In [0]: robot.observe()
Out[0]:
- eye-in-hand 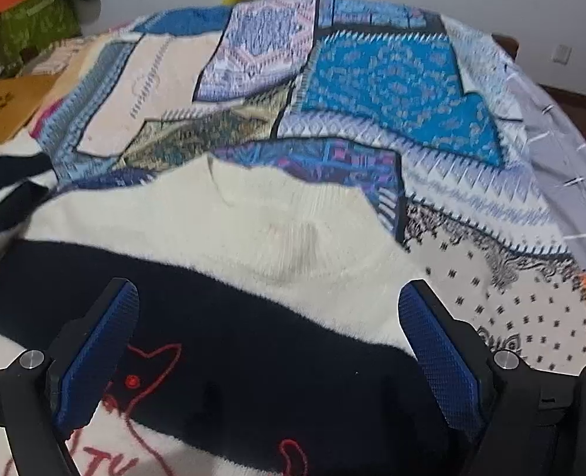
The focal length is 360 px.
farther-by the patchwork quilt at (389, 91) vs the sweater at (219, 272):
218 mm
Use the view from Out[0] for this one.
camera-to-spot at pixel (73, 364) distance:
69 mm
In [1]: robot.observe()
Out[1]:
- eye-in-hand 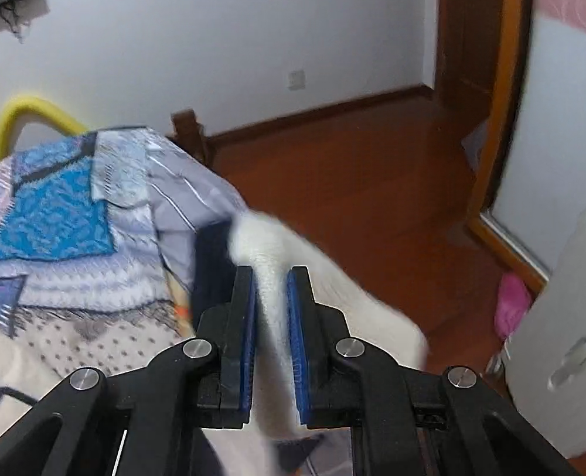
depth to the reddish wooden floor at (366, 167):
1559 mm
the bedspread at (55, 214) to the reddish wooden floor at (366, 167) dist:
1275 mm
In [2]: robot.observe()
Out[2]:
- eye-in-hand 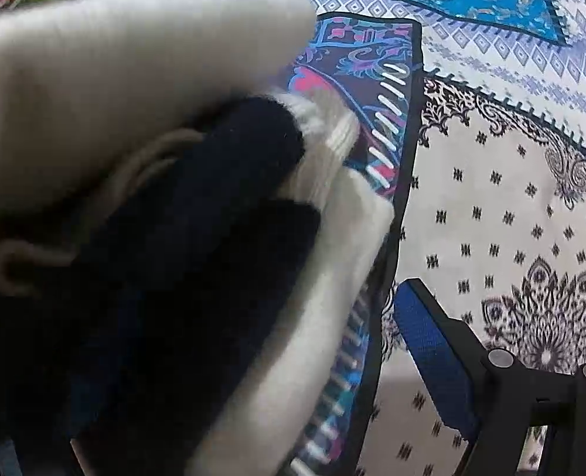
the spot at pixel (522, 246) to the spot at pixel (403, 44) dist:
141 mm
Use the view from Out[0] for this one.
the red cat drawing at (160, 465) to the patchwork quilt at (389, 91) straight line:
470 mm
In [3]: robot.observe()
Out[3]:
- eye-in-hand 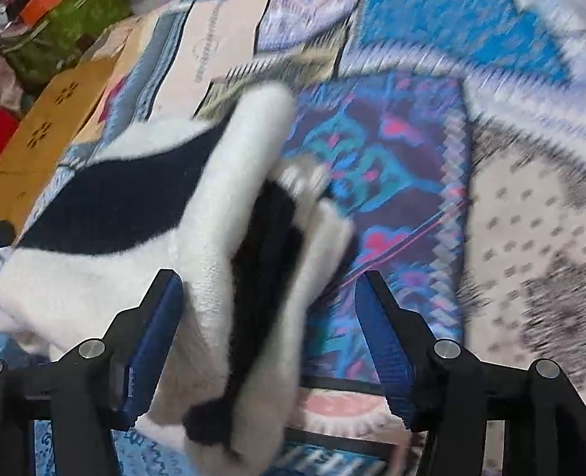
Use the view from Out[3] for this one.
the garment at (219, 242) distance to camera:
140 mm
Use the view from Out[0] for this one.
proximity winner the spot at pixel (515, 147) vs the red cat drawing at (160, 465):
the red cat drawing at (160, 465)
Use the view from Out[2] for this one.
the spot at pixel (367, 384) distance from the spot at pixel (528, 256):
111 mm
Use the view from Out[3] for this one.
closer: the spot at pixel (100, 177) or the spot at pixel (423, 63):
the spot at pixel (100, 177)
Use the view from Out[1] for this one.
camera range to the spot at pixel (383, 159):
1600 mm
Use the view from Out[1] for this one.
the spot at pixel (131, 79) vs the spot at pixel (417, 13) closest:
the spot at pixel (131, 79)
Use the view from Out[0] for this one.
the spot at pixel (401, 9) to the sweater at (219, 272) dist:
591 mm
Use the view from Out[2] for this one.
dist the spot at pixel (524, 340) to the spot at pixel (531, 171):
91 mm
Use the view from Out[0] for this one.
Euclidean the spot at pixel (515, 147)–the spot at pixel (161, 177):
407 mm
